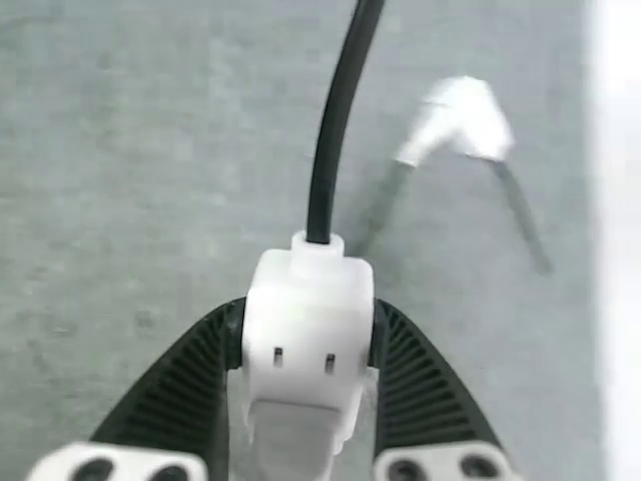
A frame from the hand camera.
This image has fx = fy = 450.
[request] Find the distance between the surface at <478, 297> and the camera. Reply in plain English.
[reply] About 344 mm.
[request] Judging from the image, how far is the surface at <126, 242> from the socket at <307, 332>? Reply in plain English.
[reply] About 149 mm, straight-line.
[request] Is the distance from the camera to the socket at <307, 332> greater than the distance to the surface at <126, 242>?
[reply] No.
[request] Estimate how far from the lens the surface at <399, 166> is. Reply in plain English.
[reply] The surface at <399, 166> sits about 286 mm away.
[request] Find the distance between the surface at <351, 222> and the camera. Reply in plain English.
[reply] Roughly 281 mm from the viewpoint.
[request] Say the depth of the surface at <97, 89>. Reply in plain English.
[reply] 207 mm, roughly.
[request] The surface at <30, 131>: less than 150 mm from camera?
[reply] No.
